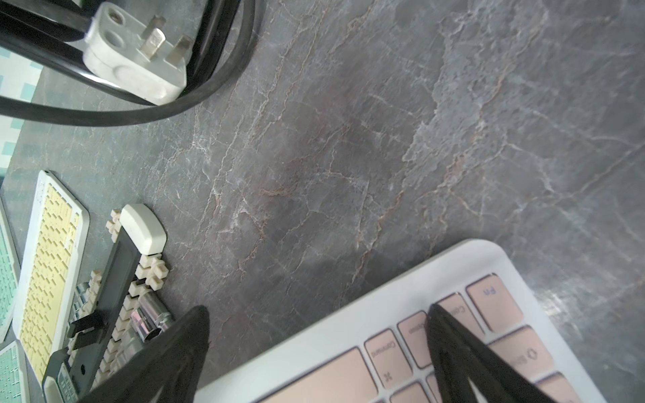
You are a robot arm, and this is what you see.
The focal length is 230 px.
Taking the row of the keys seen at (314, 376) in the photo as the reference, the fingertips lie above it.
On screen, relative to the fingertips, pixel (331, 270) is higher.
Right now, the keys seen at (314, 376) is 1in from the gripper tips.
